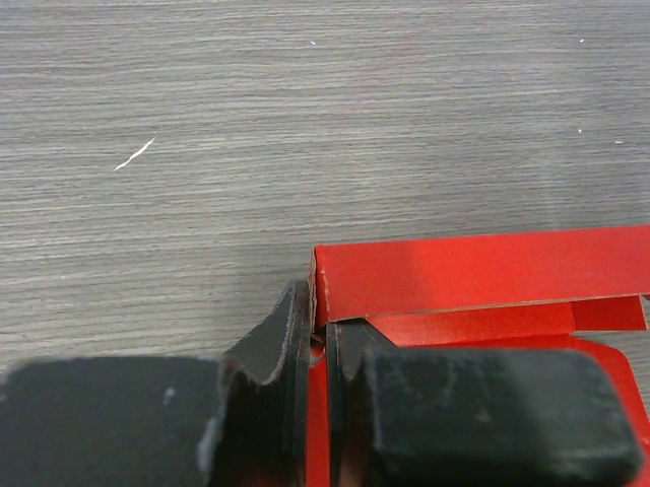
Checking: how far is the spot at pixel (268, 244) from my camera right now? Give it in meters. 0.193 meters
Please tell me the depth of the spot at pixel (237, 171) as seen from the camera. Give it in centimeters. 20.1 centimeters
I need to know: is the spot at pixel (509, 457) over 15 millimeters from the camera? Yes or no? yes
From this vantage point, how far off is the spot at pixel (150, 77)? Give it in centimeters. 21.0 centimeters
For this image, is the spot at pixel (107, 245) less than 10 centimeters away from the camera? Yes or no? no
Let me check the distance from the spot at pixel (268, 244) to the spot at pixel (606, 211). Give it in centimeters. 17.5 centimeters
